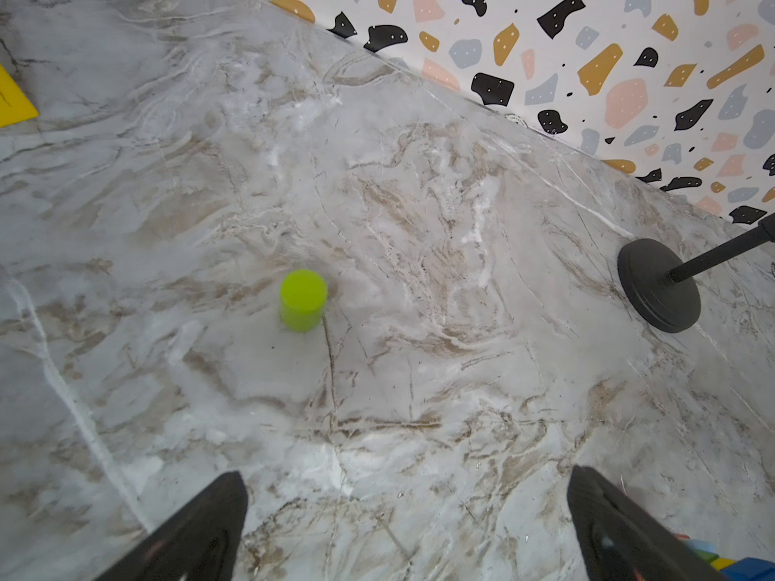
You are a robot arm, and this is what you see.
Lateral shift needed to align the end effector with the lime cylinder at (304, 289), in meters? 0.07 m left
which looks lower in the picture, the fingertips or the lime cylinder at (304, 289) the fingertips
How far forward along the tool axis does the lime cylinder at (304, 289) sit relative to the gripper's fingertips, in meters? about 0.14 m
